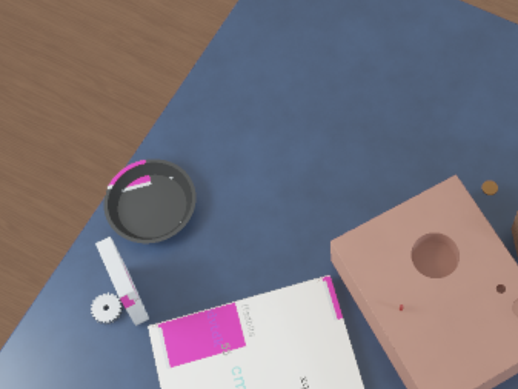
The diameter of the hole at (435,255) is 5.4 centimeters.
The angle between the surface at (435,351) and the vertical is 90 deg.
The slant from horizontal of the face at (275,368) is 0 deg.
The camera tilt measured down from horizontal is 66 deg.
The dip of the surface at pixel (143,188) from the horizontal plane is 0 deg.
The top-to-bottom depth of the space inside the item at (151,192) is 1.6 centimeters.
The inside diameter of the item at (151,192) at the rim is 9.9 centimeters.
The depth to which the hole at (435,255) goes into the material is 2.6 centimeters.
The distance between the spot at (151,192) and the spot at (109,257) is 15.3 centimeters.
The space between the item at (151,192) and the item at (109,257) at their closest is 2.6 centimeters.
